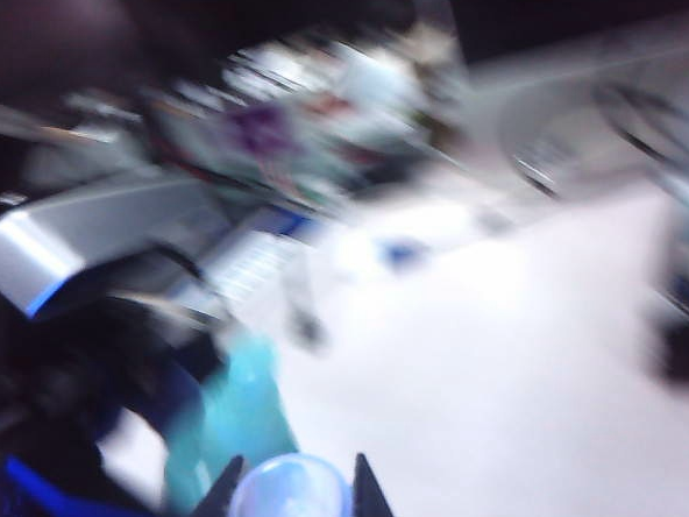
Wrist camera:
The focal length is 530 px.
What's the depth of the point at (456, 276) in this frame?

465 mm.

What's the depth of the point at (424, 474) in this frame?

325 mm.

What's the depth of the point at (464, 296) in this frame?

440 mm.

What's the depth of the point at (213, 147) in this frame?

683 mm.

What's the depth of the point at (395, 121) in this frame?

607 mm.

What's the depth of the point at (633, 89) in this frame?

429 mm.

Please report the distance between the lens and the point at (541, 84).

462 mm.

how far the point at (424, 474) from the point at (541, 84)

339 mm.

